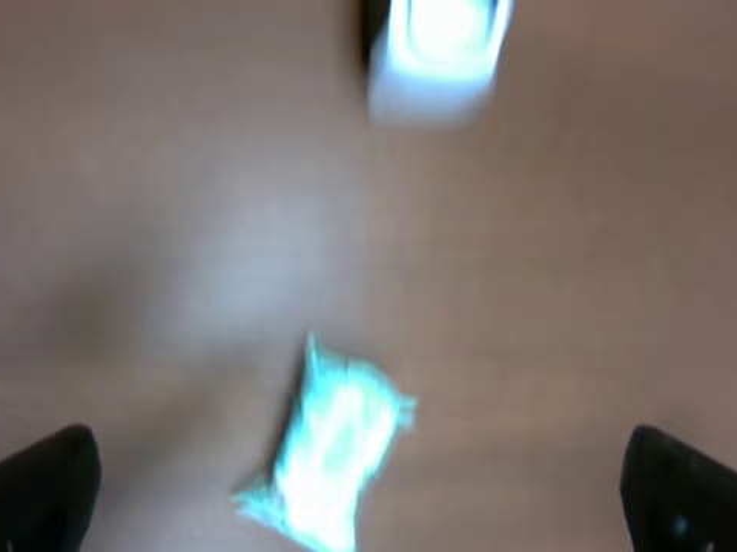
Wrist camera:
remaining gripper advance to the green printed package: 17 cm.
